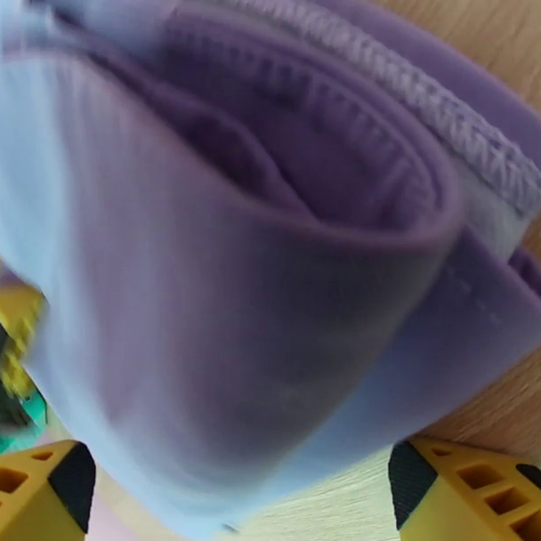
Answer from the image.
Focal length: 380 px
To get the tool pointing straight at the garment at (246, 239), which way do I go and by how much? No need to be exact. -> Left: 0 cm / up: 6 cm
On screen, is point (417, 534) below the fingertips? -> Yes
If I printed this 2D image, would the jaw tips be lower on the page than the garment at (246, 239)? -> Yes
